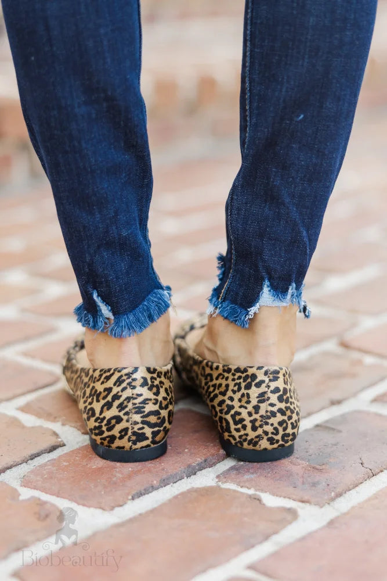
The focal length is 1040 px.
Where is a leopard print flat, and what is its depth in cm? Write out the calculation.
Pixel: (242, 401)
Endpoints: (175, 335), (292, 450)
Apparent size = √((292 - 175)² + (450 - 335)²) = 164 px
True size ≈ 14.9 cm
Distance = focal length × true size / apparent size = 1040 × 14.9 / 164 = 94.5 cm
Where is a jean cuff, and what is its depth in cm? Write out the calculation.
Pixel: (261, 301)
Endpoints: (209, 301), (304, 301)
Apparent size = 304 - 209 = 95 px
True size ≈ 8.6 cm
Distance = focal length × true size / apparent size = 1040 × 8.6 / 95 = 94.1 cm
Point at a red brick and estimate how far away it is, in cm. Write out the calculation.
Pixel: (129, 477)
Endpoints: (23, 484), (218, 443)
Apparent size = √((218 - 23)² + (484 - 443)²) = 199 px
True size ≈ 17.9 cm
Distance = focal length × true size / apparent size = 1040 × 17.9 / 199 = 93.5 cm
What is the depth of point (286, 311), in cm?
94.5
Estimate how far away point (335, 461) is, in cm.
95.6
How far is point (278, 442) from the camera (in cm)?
94.3
